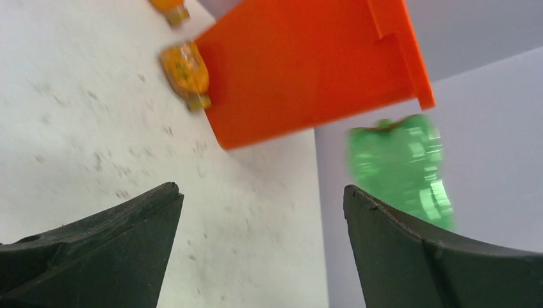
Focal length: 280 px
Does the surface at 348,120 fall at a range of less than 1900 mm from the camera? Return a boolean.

True

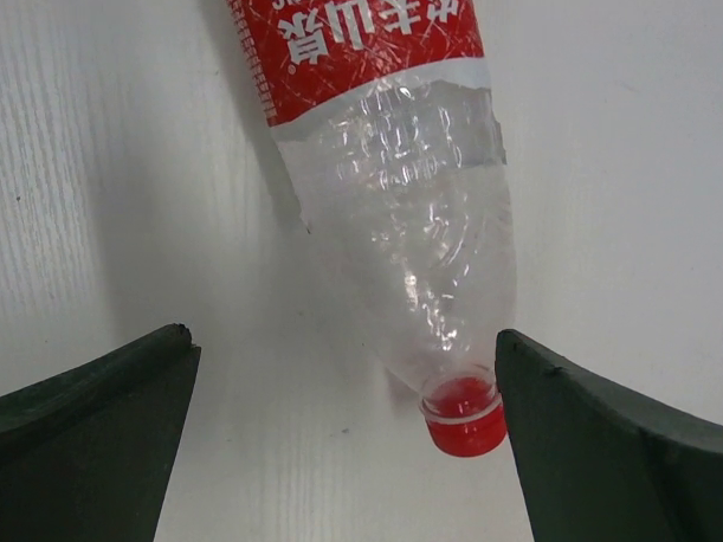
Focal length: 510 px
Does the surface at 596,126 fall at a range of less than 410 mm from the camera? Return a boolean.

True

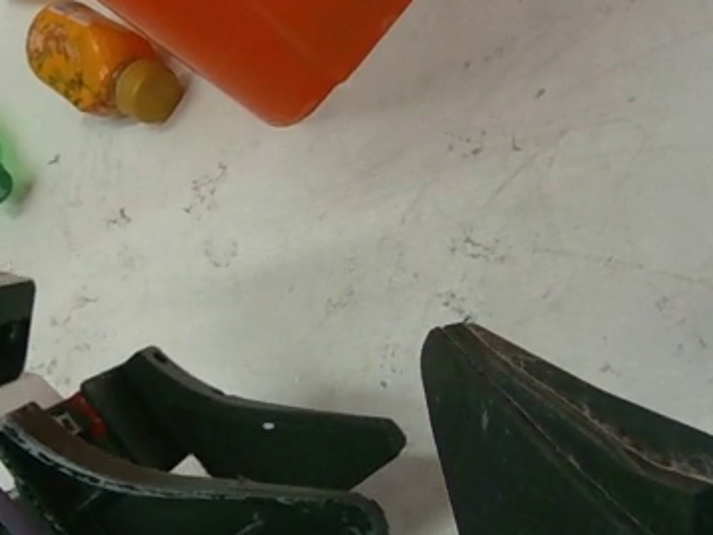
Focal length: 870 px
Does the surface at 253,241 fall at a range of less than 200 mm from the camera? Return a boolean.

False

